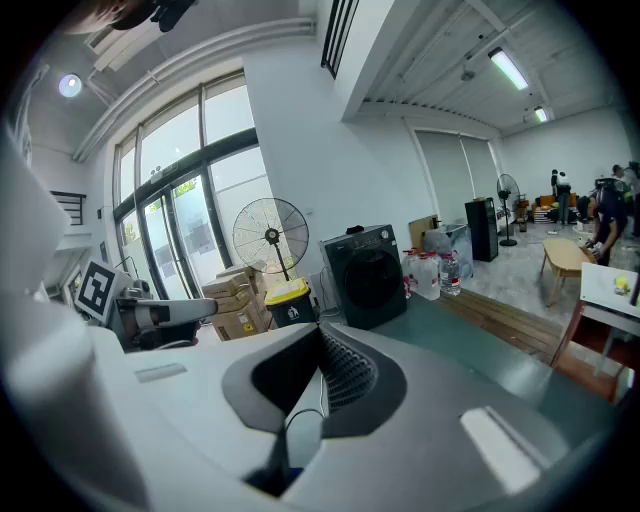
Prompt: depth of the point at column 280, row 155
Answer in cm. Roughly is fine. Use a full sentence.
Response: The point at column 280, row 155 lies at roughly 173 centimeters from the camera.

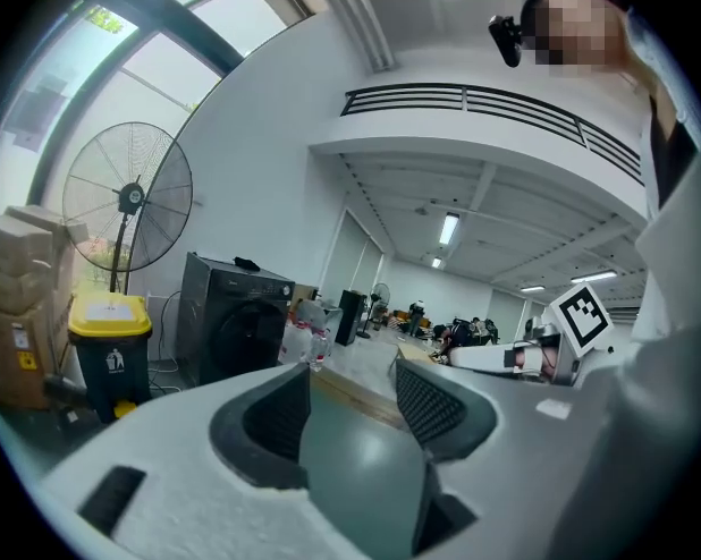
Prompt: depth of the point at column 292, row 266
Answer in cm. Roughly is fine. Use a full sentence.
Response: The point at column 292, row 266 lies at roughly 218 centimeters from the camera.

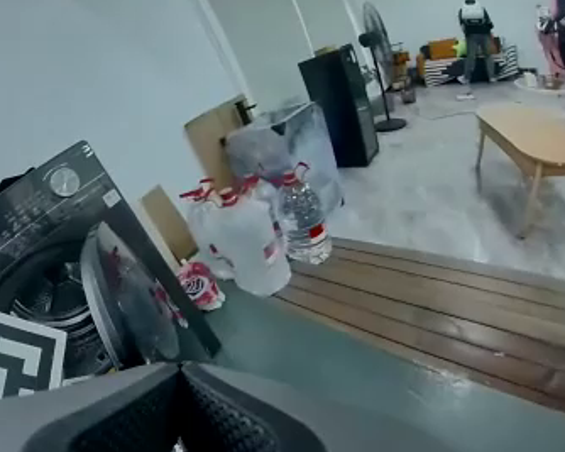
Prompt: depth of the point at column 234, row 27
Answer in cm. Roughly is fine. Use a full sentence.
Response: The point at column 234, row 27 lies at roughly 192 centimeters from the camera.

